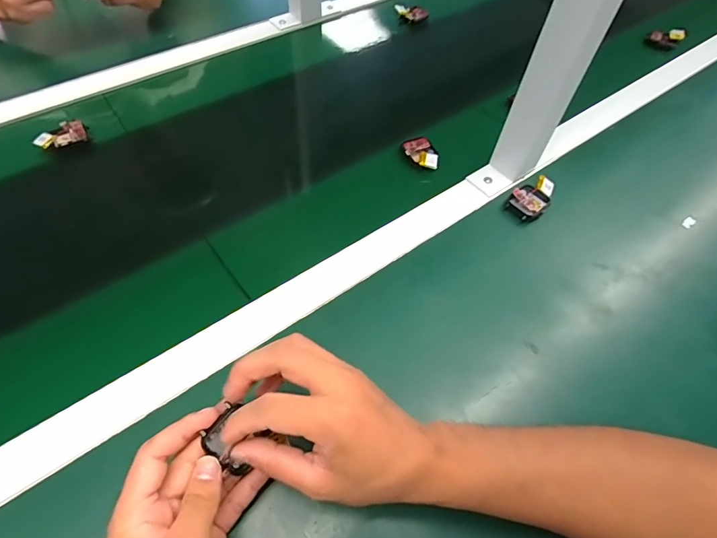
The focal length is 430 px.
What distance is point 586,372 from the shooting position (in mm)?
385

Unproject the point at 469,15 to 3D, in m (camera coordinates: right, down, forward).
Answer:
(0.255, -0.584, 1.002)

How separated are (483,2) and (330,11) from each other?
0.436m

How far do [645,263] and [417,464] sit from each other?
0.329 metres

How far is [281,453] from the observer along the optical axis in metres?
0.267

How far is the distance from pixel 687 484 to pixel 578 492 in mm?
62

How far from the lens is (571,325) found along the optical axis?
16.18 inches

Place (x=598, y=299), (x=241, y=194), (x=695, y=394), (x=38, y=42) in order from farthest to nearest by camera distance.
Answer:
1. (x=241, y=194)
2. (x=38, y=42)
3. (x=598, y=299)
4. (x=695, y=394)

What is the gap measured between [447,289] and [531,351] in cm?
9.3

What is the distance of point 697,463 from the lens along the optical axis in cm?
28.3

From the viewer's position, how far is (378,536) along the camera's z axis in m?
0.306

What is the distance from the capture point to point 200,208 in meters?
0.992

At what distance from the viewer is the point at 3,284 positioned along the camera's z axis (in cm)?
99.0

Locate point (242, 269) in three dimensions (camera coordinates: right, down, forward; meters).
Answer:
(-0.223, 0.001, 0.829)

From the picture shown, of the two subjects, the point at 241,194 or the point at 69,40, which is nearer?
the point at 69,40

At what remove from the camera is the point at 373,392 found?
272mm

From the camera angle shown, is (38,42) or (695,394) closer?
(695,394)

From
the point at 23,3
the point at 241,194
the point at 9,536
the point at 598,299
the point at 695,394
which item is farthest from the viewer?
the point at 241,194

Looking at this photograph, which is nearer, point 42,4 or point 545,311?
point 545,311

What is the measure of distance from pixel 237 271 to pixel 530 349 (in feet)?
1.913

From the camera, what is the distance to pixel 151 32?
0.705 metres

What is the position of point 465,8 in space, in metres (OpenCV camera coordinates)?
(0.245, -0.597, 0.997)

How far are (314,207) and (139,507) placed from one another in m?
0.612
